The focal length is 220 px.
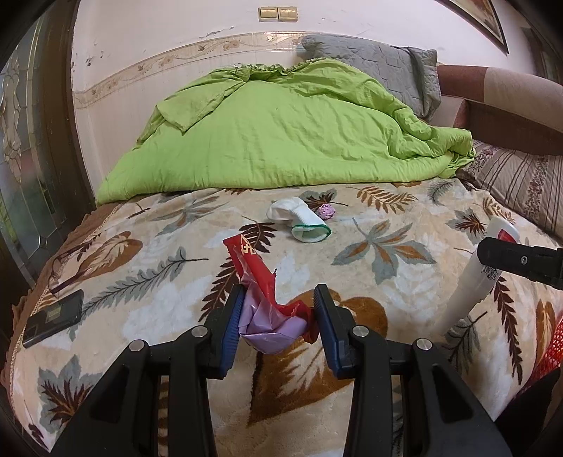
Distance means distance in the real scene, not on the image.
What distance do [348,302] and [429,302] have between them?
0.099 metres

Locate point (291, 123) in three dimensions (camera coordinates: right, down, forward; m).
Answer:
(0.030, -0.317, 0.561)

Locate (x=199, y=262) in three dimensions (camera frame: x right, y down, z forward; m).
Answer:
(-0.110, 0.039, 0.276)

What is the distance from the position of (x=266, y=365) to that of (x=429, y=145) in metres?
0.747

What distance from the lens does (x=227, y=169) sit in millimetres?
503

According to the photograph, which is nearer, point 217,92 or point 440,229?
point 440,229

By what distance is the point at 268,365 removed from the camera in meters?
0.159

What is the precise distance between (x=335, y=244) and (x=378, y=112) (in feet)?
1.968

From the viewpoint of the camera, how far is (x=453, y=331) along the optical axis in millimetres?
150

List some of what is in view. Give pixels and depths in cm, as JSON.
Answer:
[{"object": "bed", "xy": [404, 280], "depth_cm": 23.3}, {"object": "white sock", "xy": [298, 221], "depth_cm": 31.4}]

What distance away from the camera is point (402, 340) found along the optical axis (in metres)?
0.162

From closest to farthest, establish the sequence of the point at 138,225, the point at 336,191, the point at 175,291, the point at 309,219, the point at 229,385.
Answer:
the point at 229,385 < the point at 175,291 < the point at 309,219 < the point at 138,225 < the point at 336,191

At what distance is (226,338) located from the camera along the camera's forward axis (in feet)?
0.240

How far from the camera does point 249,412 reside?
12.1cm

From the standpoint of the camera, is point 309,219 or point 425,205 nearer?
point 309,219

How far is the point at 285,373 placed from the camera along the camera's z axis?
0.495 ft

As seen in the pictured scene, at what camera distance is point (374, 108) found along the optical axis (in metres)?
0.632

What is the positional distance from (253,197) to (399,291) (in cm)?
35.0
